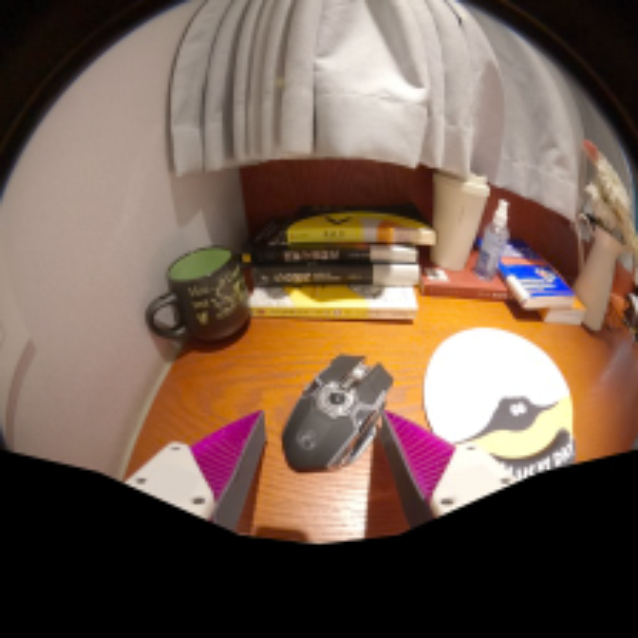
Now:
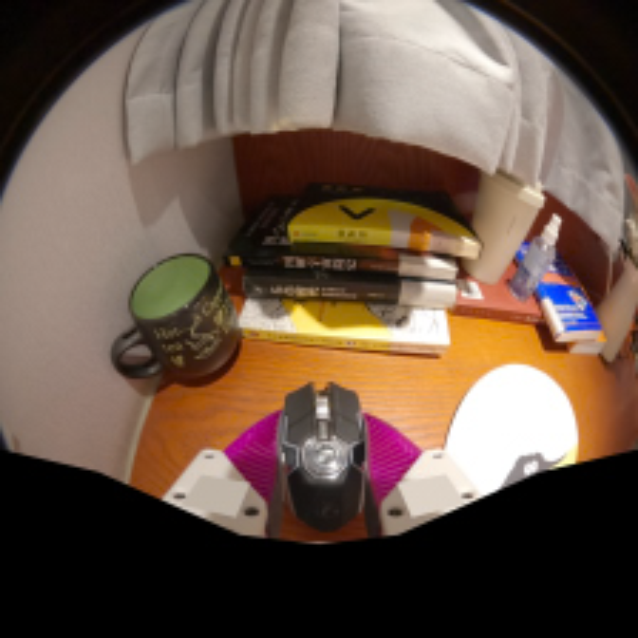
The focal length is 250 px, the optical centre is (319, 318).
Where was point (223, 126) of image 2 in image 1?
[241, 156]
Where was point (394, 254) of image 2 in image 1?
[366, 246]
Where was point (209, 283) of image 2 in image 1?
[230, 261]
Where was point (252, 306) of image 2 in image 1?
[259, 292]
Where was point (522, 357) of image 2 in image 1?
[492, 323]
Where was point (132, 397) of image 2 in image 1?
[155, 358]
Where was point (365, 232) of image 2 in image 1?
[344, 231]
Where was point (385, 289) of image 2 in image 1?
[361, 271]
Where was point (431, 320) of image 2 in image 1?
[401, 293]
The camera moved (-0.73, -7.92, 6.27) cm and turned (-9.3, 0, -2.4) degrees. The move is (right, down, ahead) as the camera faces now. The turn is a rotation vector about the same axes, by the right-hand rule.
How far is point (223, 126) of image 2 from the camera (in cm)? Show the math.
In image 1: (241, 156)
Lens distortion: too large to triangulate
Estimated depth ~ 14.3 cm
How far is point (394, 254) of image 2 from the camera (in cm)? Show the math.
In image 1: (366, 246)
Lens distortion: small
Corrected for the turn = (366, 246) rotated by (9.3, 0, 2.4) degrees = (373, 202)
Parallax in y = 202 - 254 = -52 px
Pixels from centre = 202 - 318 = -116 px
Depth = (focal length * move down - pixels from centre * move ahead) / parallax = (250 * (-7.92) - (-116) * 6.27) / (-52) = (-1980 - (-727.32)) / (-52) = -1252.68 / (-52) = 24.1 cm
